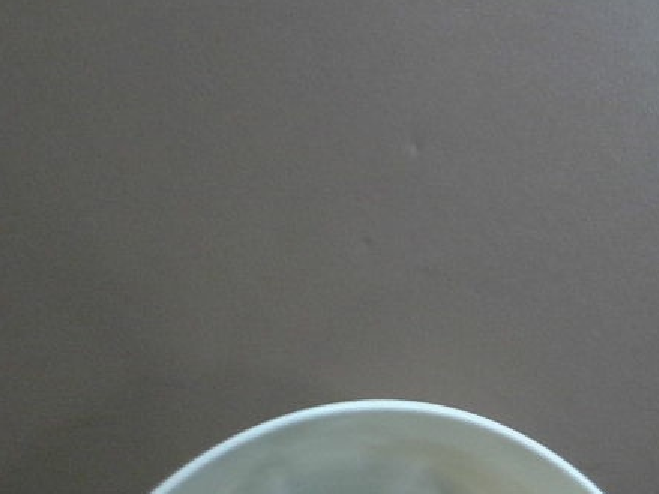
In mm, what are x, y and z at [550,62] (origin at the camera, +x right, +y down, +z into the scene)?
(60, -51, 189)

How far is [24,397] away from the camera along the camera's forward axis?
6.48 inches

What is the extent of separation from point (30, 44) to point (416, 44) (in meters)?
0.098

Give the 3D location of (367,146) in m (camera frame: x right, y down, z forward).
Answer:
(0.010, -0.026, 0.181)

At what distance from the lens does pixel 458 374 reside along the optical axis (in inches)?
6.73

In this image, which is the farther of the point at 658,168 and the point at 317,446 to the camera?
the point at 658,168

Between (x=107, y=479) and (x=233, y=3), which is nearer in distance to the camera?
(x=107, y=479)

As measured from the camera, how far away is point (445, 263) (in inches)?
6.92

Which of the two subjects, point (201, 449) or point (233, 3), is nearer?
point (201, 449)

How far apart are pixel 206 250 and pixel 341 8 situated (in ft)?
0.243

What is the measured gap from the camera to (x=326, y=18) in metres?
0.187

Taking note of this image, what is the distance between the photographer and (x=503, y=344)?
17.3 centimetres

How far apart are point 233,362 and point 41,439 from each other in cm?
4.6

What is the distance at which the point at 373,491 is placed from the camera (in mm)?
161

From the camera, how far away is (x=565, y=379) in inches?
6.76

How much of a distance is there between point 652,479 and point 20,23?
19.5cm

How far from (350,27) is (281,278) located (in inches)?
2.75

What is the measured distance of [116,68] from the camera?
7.13 inches

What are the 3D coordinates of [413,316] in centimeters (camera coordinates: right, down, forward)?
(2.1, 1.7, 17.3)

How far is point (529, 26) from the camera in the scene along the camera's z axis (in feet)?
0.625
